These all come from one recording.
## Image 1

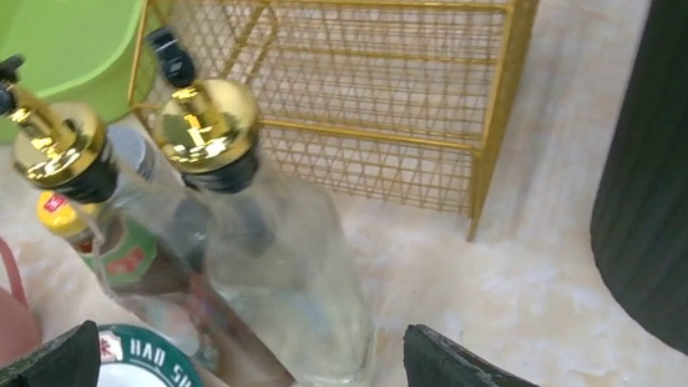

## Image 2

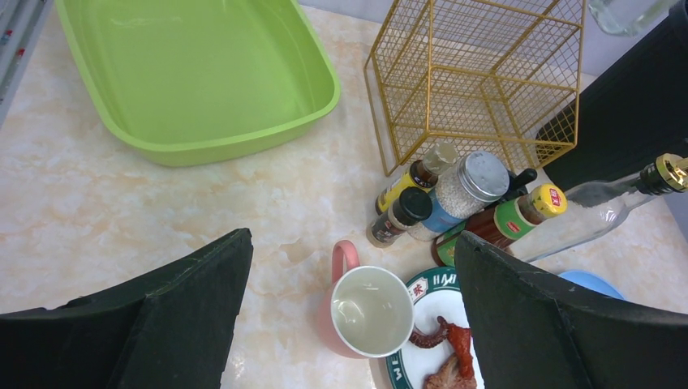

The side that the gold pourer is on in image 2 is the right.
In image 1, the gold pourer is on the left.
